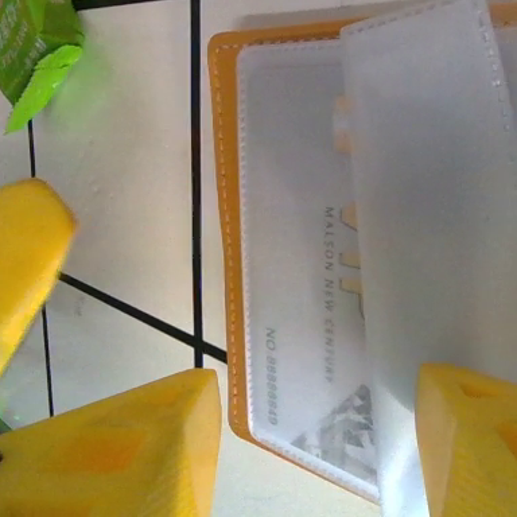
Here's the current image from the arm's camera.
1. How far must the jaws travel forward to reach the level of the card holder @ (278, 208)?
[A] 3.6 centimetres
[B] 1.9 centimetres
[A] 3.6 centimetres
